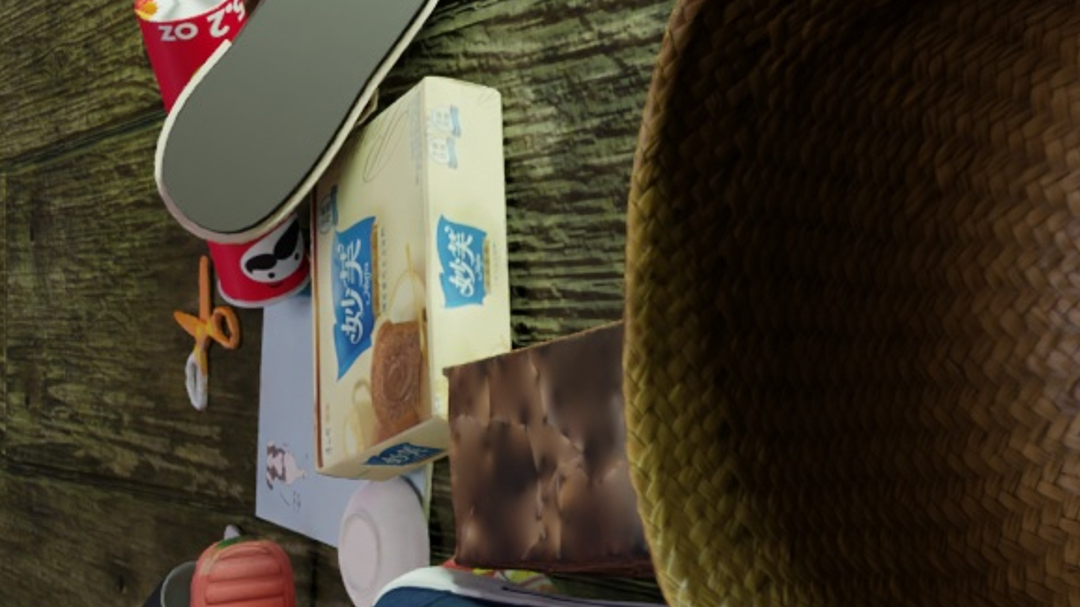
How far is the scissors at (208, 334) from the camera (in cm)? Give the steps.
Edges: (201, 256), (199, 411)
Physical size across the line of sight ≈ 12.6 cm
Apparent size = √((201 − 199)² + (411 − 256)²) = 155 px
Focal length ≈ 1710 px
Depth = focal length × physical size / apparent size = 1710 × 12.6 / 155 = 139.0 cm
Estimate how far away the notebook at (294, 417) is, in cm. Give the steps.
Edges: (307, 291), (307, 536)
Physical size across the line of sight ≈ 17.0 cm
Apparent size = 536 − 291 = 245 px
Depth = focal length × physical size / apparent size = 1710 × 17.0 / 245 = 118.7 cm
